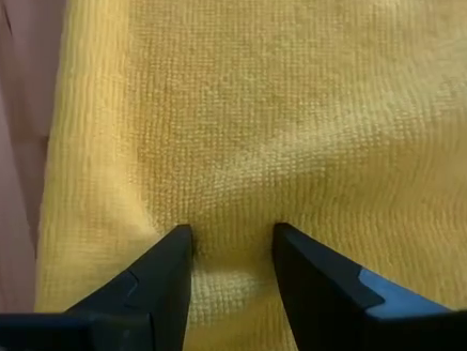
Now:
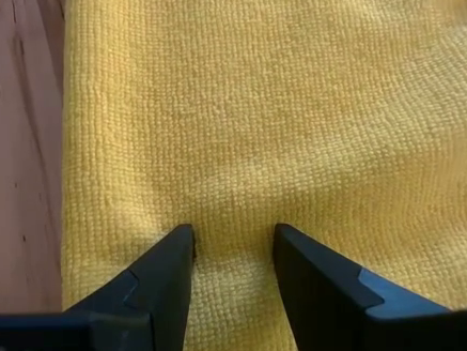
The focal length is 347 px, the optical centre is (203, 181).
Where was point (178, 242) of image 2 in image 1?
on the gripper
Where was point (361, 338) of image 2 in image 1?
on the gripper
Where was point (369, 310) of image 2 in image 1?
on the gripper
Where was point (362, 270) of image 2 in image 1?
on the gripper
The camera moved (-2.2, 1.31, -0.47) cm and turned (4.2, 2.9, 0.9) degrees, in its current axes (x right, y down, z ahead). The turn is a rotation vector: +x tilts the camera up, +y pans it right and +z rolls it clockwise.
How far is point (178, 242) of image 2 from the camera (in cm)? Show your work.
In image 1: it moves with the camera, so can't triangulate
Estimated depth ≈ 9.0 cm
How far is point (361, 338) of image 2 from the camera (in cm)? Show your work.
In image 1: it moves with the camera, so can't triangulate
Estimated depth ≈ 5.8 cm
